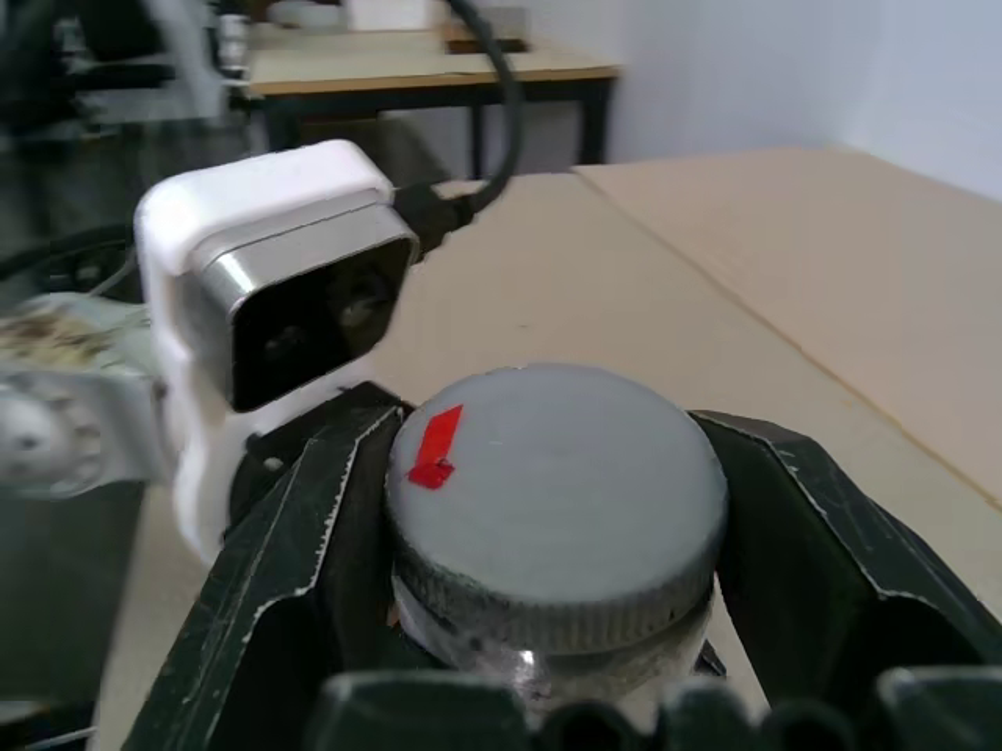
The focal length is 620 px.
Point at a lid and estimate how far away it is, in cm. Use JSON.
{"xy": [556, 498], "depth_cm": 7.8}
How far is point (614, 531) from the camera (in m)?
0.075
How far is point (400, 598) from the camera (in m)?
0.081
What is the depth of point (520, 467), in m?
0.083
